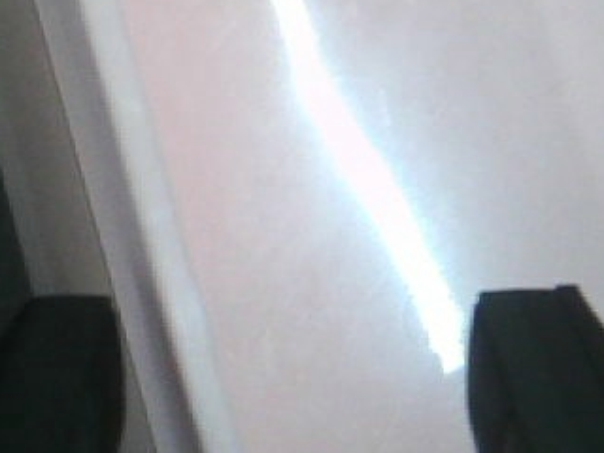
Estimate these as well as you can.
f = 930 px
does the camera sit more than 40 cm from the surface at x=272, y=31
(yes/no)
No.
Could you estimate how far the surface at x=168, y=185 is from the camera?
20.5 cm.
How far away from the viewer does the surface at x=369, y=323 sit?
21.6 cm.
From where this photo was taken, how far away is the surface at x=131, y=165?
11.5 cm.
